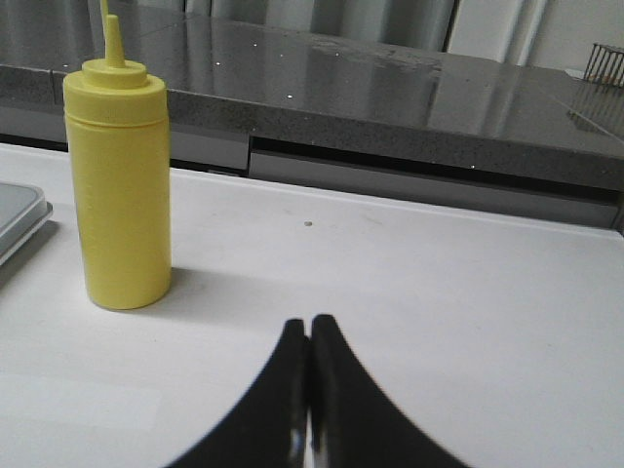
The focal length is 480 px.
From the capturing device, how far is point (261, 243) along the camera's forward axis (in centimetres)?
46.6

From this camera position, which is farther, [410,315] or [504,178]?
[504,178]

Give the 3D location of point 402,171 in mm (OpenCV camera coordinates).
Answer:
(114, -64, 589)

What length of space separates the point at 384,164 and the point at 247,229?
0.668ft

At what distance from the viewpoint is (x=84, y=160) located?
0.976 ft

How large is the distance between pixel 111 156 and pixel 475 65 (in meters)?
0.881

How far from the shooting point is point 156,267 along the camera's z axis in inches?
14.03

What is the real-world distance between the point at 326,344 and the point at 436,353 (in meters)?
0.291

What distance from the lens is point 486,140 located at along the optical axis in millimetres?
542

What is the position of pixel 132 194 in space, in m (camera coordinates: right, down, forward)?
(-0.115, -0.018, 0.313)

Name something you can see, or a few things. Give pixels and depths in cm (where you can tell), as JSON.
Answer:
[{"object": "bottle", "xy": [122, 186], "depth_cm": 30.7}, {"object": "wire rack", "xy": [604, 63]}]

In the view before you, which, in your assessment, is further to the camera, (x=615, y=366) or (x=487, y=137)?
(x=487, y=137)

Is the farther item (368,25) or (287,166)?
(368,25)

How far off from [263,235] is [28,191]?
0.688 ft

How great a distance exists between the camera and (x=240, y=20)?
1100 mm

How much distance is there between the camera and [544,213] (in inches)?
23.49

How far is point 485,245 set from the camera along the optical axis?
0.520 meters

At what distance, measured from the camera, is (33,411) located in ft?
0.905
